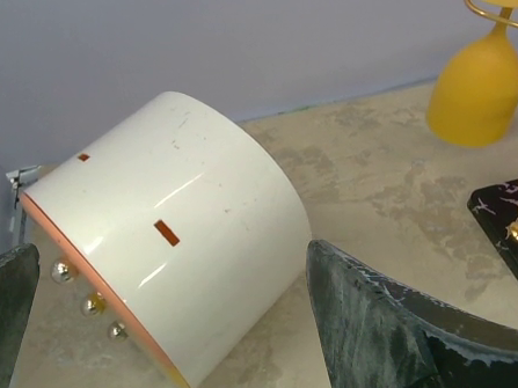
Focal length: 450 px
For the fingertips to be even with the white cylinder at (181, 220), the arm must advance 12.3 centimetres.
